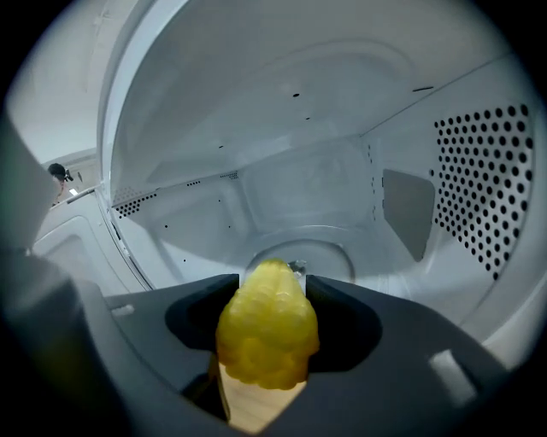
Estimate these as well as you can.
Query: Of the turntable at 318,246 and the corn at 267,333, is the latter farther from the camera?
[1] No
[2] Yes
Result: 1
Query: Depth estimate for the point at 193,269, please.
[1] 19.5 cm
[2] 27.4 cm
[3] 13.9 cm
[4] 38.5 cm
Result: 1
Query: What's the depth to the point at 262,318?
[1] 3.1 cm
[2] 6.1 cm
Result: 2
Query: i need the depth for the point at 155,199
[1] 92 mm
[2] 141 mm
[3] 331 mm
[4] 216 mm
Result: 2
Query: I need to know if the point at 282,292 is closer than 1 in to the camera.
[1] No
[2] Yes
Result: 1
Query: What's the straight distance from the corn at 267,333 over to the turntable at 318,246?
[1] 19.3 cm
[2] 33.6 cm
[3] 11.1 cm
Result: 1
